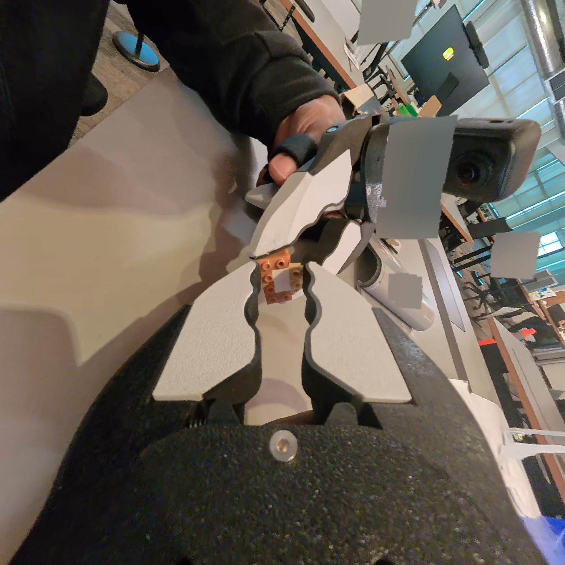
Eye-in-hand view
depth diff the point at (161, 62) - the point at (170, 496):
1502 millimetres
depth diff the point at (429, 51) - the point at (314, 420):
4254 millimetres
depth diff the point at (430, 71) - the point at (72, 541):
4555 millimetres
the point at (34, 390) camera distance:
105 millimetres
